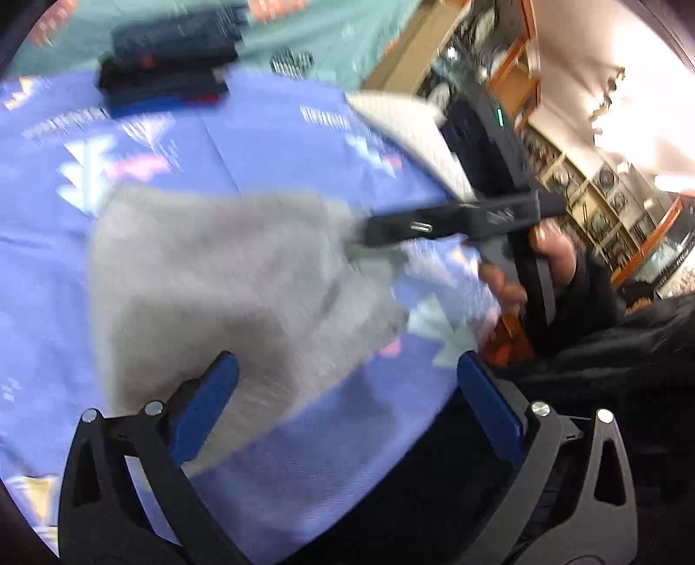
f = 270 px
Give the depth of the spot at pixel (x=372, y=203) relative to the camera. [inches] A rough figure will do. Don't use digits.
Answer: Eighteen inches
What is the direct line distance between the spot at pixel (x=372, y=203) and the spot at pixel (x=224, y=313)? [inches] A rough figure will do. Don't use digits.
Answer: Thirteen inches
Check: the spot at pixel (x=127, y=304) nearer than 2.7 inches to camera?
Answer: No
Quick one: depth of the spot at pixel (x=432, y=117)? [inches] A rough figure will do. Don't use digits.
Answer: Twenty-nine inches
